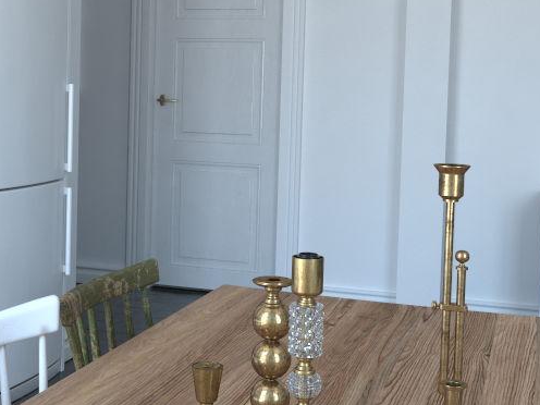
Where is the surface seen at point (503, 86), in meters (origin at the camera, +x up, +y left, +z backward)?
(0.61, -1.22, -5.04)

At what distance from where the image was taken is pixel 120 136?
565 centimetres

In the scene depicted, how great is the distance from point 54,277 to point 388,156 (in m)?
2.10

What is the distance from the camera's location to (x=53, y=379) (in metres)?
3.94

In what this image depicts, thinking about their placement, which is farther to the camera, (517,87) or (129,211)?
(129,211)

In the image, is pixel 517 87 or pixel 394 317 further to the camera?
pixel 517 87

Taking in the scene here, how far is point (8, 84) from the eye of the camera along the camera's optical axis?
11.3ft

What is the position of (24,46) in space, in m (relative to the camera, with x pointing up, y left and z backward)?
(0.58, 0.92, -3.51)

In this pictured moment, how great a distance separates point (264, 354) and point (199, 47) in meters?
4.39

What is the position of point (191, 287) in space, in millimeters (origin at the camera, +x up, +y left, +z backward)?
(-522, 486, -5918)

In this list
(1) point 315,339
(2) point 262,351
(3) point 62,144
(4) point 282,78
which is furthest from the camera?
(4) point 282,78

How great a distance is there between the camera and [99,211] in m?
5.74

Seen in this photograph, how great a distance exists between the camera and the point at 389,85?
17.0 feet

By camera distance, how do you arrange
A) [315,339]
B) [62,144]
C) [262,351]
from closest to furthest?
[315,339] → [262,351] → [62,144]

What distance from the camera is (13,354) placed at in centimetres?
361

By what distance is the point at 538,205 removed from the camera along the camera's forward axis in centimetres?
506

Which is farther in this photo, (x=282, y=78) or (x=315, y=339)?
(x=282, y=78)

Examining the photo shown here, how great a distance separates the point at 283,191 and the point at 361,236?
0.50 m

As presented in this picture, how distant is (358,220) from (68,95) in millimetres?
2002

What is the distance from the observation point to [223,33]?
547 centimetres

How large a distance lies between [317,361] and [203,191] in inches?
152

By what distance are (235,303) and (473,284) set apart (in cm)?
318

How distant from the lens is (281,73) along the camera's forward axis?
5.32 meters
